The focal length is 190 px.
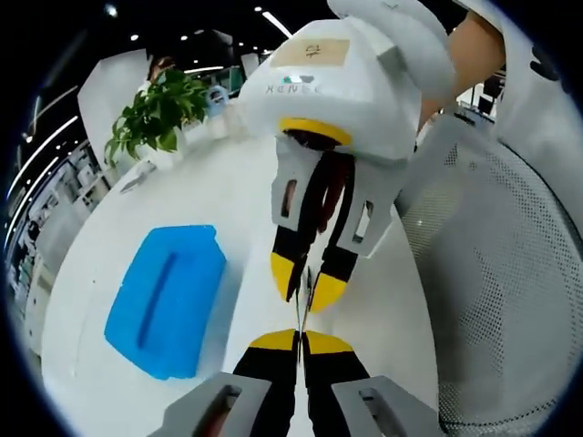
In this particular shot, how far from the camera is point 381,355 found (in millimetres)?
137

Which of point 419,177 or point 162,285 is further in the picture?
point 419,177

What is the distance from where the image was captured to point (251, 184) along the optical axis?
0.340m

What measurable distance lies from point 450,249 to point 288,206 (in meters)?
0.202

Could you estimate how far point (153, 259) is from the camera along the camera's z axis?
20.4 centimetres

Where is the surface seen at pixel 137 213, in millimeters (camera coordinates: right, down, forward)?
(-415, -58, 353)

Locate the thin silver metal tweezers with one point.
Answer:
[305, 309]

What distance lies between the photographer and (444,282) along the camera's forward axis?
174 mm

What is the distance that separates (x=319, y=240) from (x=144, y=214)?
0.411 m

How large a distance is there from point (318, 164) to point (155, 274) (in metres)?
0.248

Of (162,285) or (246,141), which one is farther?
(246,141)

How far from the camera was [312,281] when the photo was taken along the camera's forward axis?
0.198 metres

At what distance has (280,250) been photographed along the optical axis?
141mm

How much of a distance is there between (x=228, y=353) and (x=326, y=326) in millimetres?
100

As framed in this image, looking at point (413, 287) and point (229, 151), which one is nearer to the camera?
point (413, 287)

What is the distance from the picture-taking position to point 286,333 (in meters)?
0.099

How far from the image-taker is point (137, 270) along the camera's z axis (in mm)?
175

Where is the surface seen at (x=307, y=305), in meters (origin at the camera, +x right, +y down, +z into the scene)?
(0.006, 0.067, 0.179)
